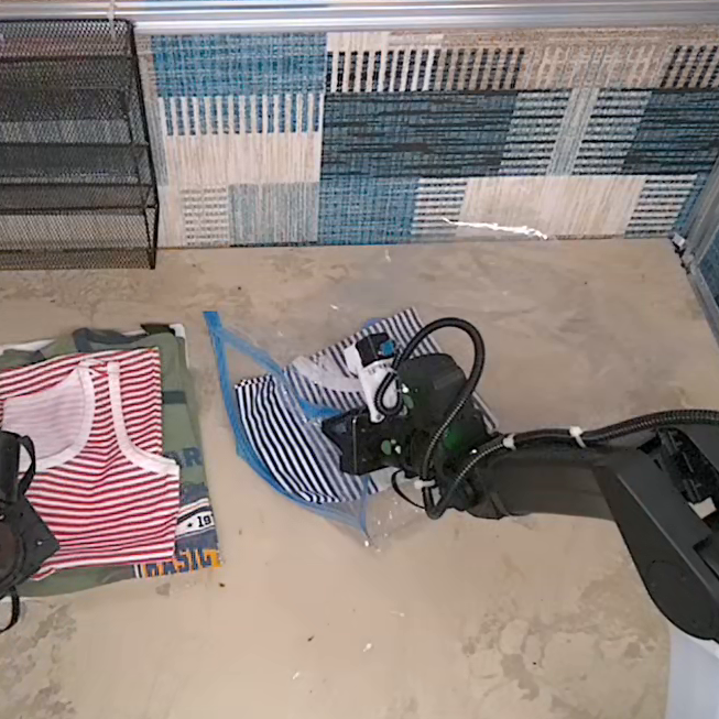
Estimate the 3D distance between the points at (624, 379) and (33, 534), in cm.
75.2
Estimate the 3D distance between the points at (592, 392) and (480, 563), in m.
0.286
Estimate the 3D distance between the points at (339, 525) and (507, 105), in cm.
58.7
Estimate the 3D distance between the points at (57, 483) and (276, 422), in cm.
27.5
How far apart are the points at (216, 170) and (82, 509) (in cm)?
50.0
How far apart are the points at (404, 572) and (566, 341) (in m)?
0.416
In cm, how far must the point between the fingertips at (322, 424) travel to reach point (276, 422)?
6.9
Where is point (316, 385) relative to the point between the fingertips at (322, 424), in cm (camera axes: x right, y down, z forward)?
-0.2, -4.2, 6.9
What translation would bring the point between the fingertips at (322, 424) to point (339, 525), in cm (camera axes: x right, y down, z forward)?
1.5, 10.6, -6.4
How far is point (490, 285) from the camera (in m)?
1.188
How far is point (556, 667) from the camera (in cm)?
85.9
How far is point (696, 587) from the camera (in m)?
0.522
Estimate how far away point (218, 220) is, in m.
1.229
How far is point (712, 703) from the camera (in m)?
0.586
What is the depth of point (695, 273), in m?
1.260
